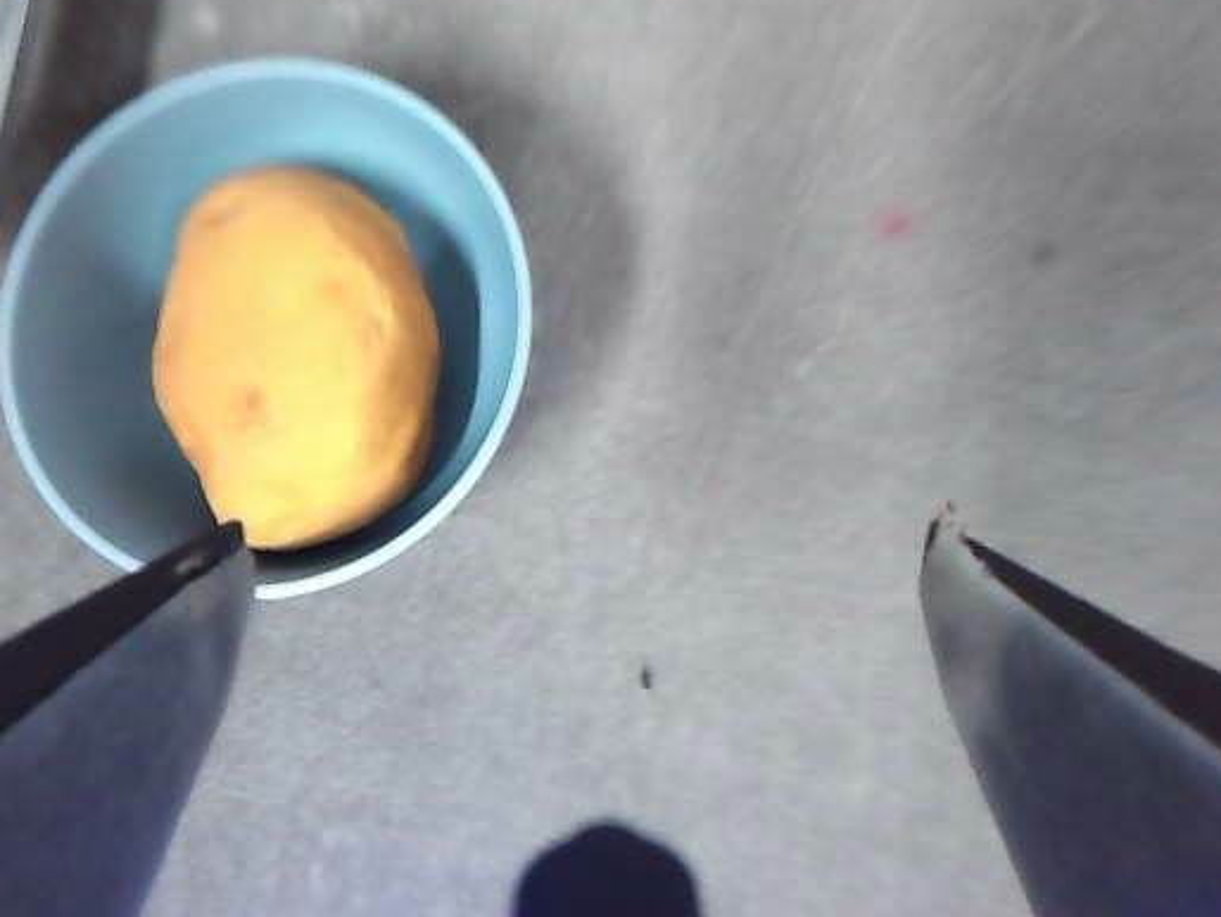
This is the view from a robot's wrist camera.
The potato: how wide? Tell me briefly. My estimate is 6.6 cm.
